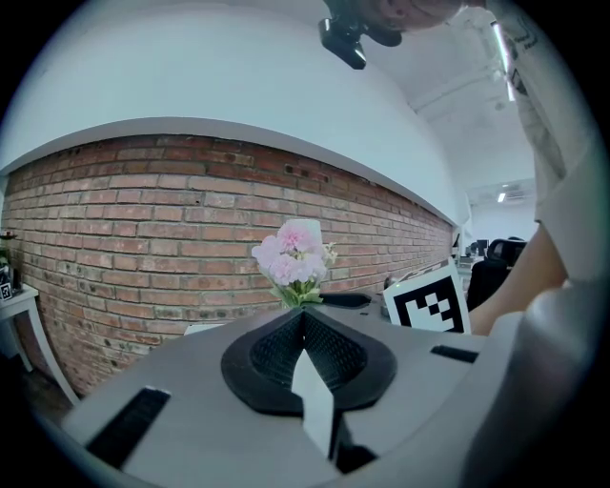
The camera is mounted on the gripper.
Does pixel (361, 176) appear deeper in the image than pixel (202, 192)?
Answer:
Yep.
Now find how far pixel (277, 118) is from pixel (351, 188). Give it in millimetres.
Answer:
498 mm.
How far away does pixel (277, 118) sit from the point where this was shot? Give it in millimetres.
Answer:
401 mm.
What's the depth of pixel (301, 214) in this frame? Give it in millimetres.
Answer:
602 mm.
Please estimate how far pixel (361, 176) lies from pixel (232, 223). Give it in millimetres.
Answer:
739 mm.
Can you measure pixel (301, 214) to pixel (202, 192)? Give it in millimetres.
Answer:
392 mm.
